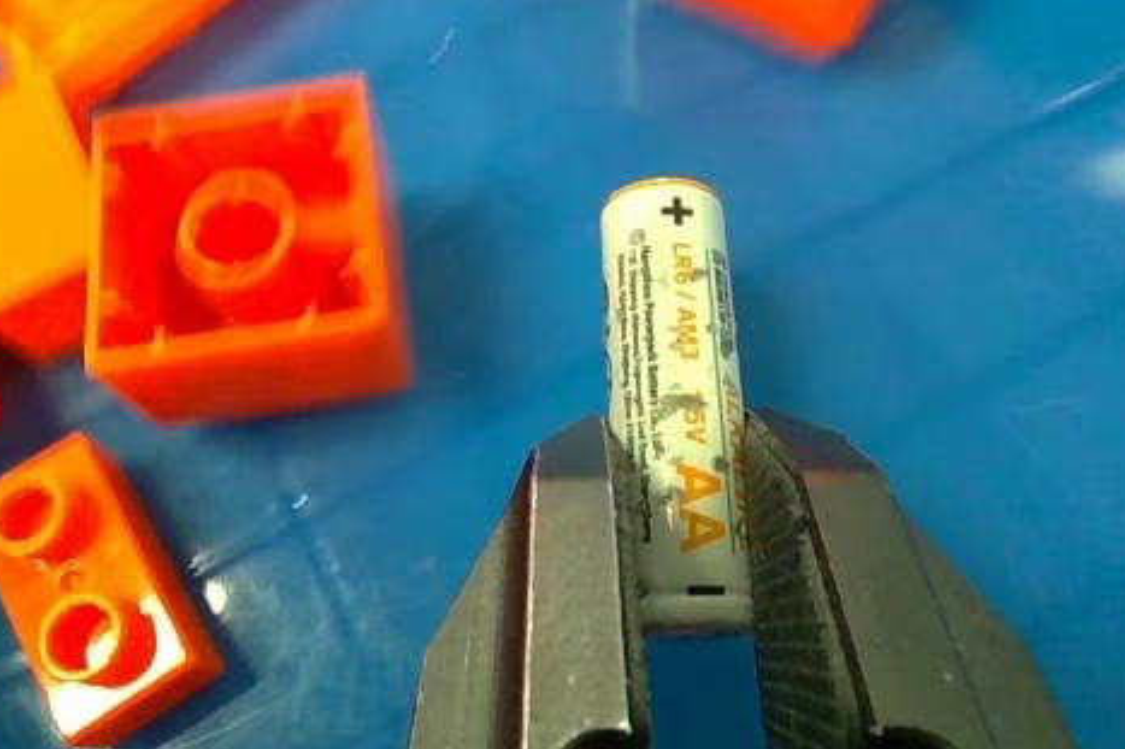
Question: Would you mind estimating how wide the battery is? No need to be exact. Spell it out.
Answer: fourteen millimetres

Question: Compute the real length of the orange brick at pixel column 116, row 641. No need to be exact. Spell it out.
Answer: thirty-three millimetres

Question: What is the distance between the camera and the battery? No need to be exact. Spell it out.
Answer: one hundred one millimetres

